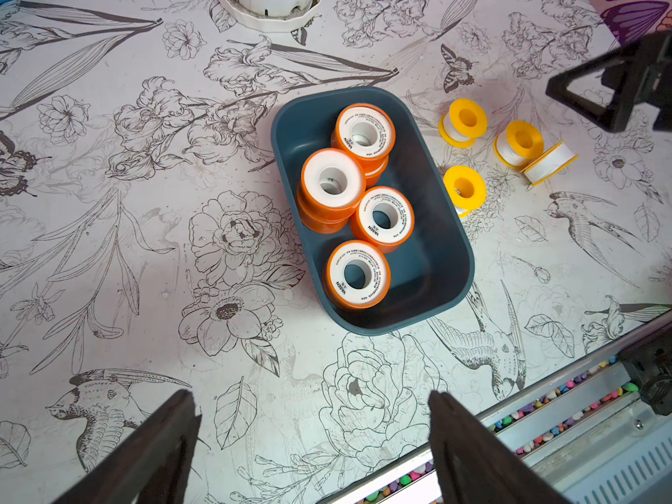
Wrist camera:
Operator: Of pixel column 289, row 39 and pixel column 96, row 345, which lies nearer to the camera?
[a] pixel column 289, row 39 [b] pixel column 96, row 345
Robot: [b] pixel column 96, row 345
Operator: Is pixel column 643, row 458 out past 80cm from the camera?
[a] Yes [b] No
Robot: [b] No
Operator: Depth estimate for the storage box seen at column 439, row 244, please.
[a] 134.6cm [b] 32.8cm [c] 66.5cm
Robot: [b] 32.8cm
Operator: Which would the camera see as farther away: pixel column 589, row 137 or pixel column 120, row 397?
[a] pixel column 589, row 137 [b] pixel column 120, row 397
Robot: [a] pixel column 589, row 137
